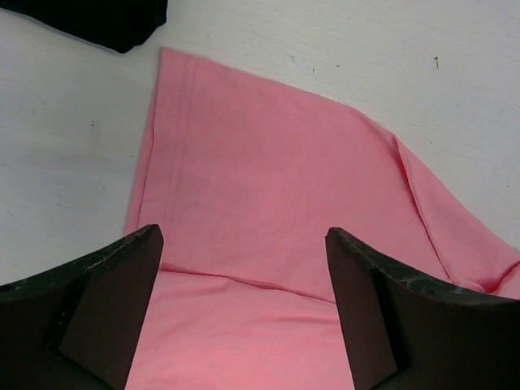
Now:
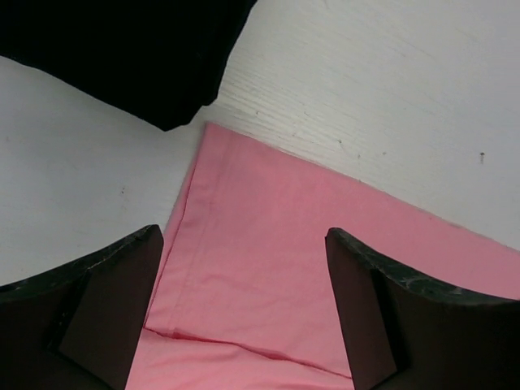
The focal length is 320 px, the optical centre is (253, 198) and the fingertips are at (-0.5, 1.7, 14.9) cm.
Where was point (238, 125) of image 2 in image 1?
[191, 48]
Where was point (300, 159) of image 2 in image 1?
[256, 77]
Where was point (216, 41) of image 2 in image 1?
out of view
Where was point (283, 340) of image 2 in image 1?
[274, 269]
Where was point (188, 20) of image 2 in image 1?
out of view
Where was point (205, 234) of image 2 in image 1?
[177, 160]
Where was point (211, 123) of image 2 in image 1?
[166, 49]
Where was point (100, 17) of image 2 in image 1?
out of view
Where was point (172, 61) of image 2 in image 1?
out of view
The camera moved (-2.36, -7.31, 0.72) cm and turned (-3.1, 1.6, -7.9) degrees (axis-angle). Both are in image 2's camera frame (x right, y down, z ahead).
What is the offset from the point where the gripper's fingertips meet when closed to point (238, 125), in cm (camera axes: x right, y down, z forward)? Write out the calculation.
Match in image 1: (191, 48)
Lens distortion: small
Corrected for the turn = (191, 48) rotated by (3.1, -1.6, 7.9) degrees = (203, 17)
Disparity in y = 17 - 125 = -108 px
Pixels from centre = 17 - 198 = -181 px
Depth = (focal length × move down - pixels from centre × move ahead) / disparity = (320 × (-7.31) - (-181) × 0.72) / (-108) = (-2339.2 - (-130.32)) / (-108) = -2208.88 / (-108) = 20.5 cm
Right of the camera = (x - centre x) × depth / focal length = (238 - 253) × 20.5 / 320 = -1.0 cm
Down from the camera = (y - centre y) × depth / focal length = (125 - 198) × 20.5 / 320 = -4.7 cm
Offset = (right, down, depth) - fingertips = (-1.0, -4.7, 20.5) - (-0.5, 1.7, 14.9) = (-0.5, -6.4, 5.6) cm
Between the fingers? no
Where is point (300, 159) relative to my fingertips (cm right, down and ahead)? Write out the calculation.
Match in image 1: (256, 77)
Lens distortion: small
Corrected for the turn = (256, 77) rotated by (3.1, -1.6, 7.9) degrees = (265, 58)
Disparity in y = 58 - 159 = -101 px
Pixels from centre = 58 - 198 = -140 px
Depth = (focal length × move down - pixels from centre × move ahead) / disparity = (320 × (-7.31) - (-140) × 0.72) / (-101) = (-2339.2 - (-100.8)) / (-101) = -2238.4 / (-101) = 22.2 cm
Right of the camera = (x - centre x) × depth / focal length = (300 - 253) × 22.2 / 320 = 3.3 cm
Down from the camera = (y - centre y) × depth / focal length = (159 - 198) × 22.2 / 320 = -2.7 cm
Offset = (right, down, depth) - fingertips = (3.3, -2.7, 22.2) - (-0.5, 1.7, 14.9) = (3.8, -4.4, 7.3) cm
Between the fingers? no
